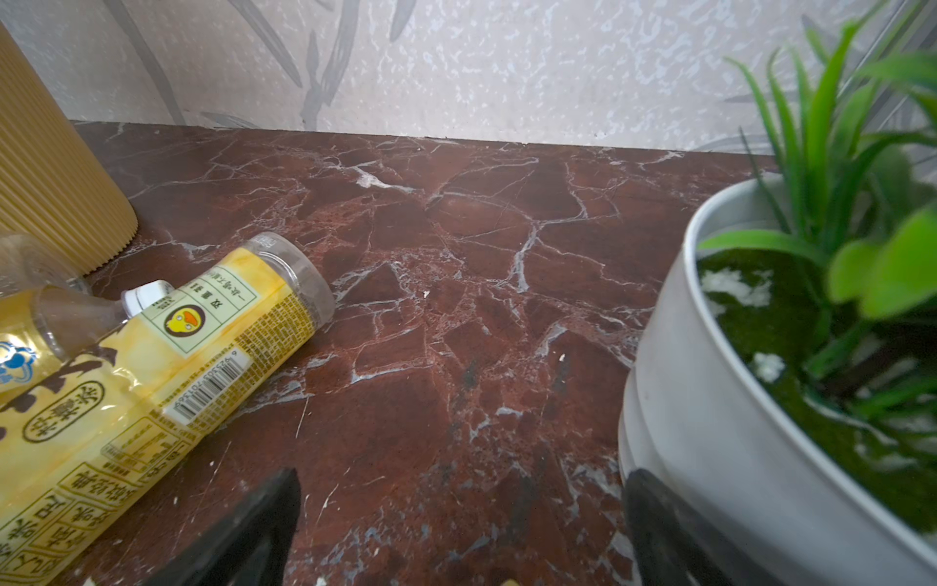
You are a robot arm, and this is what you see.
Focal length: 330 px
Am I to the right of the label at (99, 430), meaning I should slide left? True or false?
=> true
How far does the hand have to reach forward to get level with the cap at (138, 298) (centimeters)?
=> ~11.0 cm
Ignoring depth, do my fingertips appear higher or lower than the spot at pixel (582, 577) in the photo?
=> higher
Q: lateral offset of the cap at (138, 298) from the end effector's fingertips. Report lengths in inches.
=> 7.1 in to the left
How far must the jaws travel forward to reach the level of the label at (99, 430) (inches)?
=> ~1.4 in
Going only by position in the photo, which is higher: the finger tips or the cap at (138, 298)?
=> the cap at (138, 298)
